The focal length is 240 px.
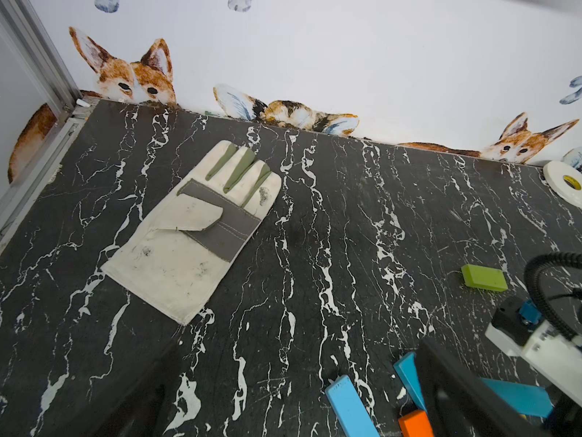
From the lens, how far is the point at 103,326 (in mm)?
272

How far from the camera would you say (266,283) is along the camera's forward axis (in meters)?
0.323

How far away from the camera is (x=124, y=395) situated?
0.064 meters

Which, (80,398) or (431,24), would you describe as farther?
(431,24)

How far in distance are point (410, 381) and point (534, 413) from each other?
0.157m

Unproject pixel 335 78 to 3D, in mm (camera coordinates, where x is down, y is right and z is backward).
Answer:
(-236, 80, -431)

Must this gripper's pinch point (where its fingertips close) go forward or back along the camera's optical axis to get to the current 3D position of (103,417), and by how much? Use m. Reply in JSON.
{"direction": "back", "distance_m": 0.040}

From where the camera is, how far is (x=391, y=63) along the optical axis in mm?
410

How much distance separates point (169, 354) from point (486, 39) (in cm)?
55.8

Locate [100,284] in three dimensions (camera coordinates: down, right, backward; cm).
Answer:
(7.1, -21.9, -29.1)

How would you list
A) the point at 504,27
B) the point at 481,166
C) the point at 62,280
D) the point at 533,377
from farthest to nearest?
the point at 481,166 → the point at 504,27 → the point at 533,377 → the point at 62,280

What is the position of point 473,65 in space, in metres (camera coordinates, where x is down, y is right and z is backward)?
(-0.250, 0.319, -0.409)

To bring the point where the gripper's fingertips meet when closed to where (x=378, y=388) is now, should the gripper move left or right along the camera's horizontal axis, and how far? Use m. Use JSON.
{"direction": "right", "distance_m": 0.099}

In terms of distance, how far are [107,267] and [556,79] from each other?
0.771 meters

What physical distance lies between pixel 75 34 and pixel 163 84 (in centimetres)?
12.7

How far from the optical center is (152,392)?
0.248 ft

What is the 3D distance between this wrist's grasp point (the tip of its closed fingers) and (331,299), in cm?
24.1

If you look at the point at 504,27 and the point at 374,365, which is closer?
the point at 374,365

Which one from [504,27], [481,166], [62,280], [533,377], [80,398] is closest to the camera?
[80,398]

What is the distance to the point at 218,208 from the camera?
356 mm

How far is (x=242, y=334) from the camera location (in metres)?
0.290

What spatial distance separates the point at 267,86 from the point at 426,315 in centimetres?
43.7

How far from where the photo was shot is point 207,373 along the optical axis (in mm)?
266

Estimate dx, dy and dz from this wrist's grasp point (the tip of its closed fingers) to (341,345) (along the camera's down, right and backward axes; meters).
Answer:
(0.097, 0.058, -0.204)

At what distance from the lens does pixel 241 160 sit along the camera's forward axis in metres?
0.403

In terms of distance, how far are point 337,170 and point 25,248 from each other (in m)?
0.438

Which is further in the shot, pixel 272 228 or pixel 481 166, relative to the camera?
pixel 481 166
